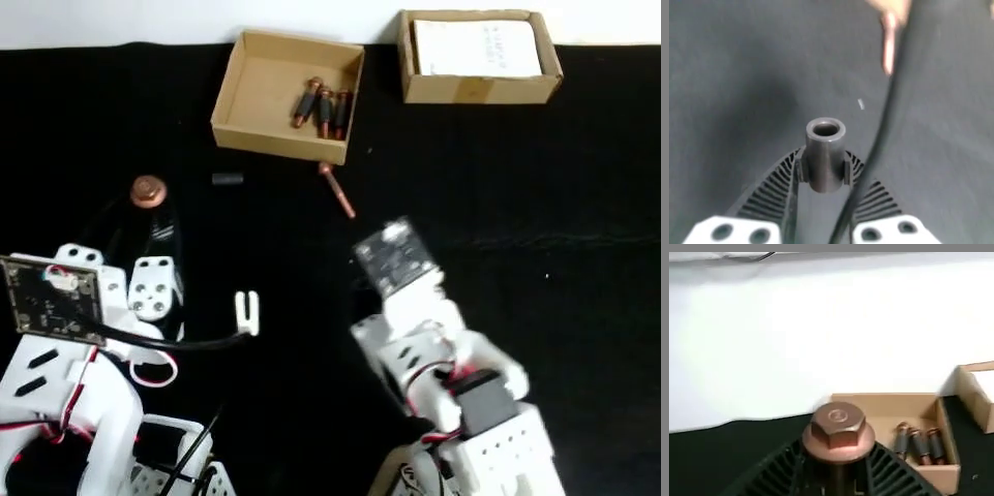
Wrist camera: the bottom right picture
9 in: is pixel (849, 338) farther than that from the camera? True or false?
True
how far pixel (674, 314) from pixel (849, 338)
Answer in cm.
21.3
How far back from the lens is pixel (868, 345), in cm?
52.5
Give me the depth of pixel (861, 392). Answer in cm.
55.7
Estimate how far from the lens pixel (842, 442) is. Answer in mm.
112
